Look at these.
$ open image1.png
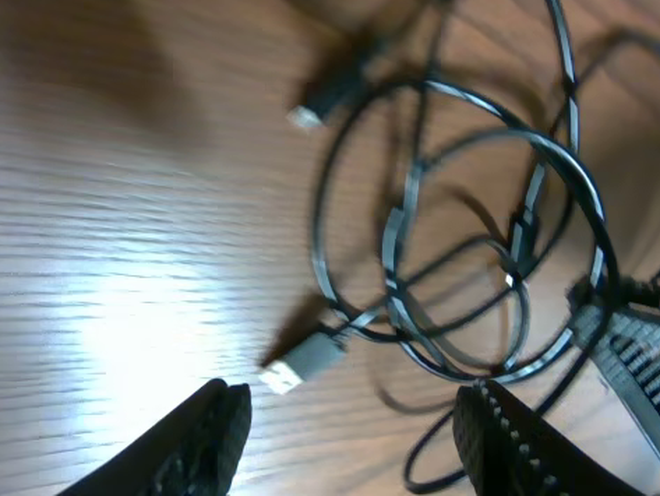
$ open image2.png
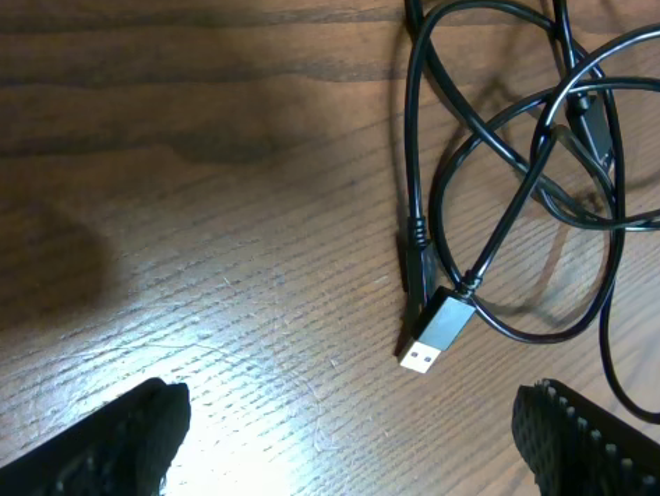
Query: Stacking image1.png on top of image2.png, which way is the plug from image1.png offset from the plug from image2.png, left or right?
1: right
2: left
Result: 2: left
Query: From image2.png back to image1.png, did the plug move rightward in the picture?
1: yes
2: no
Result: 2: no
